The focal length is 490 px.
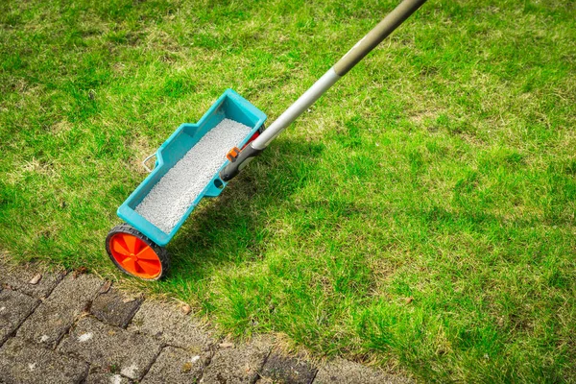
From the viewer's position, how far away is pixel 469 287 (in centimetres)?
282

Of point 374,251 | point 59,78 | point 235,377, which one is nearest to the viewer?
point 235,377

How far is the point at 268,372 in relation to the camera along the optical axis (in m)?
2.57

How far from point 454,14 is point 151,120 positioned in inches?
120

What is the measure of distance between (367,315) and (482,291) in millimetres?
688

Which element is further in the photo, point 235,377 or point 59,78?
point 59,78

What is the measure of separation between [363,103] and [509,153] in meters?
1.17

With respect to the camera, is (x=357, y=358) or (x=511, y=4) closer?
(x=357, y=358)

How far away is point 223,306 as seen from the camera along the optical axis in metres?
2.82

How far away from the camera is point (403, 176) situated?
3418mm

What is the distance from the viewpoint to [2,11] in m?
5.16

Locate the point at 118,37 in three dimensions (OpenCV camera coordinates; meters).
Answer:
(-1.65, -1.50, 4.79)

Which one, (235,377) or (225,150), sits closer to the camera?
(235,377)

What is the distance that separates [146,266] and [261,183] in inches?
38.7

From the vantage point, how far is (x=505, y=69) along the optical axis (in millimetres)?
4188

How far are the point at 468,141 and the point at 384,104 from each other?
73 cm

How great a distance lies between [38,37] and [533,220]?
466 centimetres

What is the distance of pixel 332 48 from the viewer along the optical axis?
14.8 feet

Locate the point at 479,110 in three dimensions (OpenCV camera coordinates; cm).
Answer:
(151, -64, 388)

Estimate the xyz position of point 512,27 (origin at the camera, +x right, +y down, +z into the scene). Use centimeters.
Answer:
(210, -154, 461)

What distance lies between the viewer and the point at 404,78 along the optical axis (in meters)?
4.22

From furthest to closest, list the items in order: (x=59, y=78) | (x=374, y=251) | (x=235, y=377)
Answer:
(x=59, y=78)
(x=374, y=251)
(x=235, y=377)

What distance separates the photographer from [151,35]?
482 cm
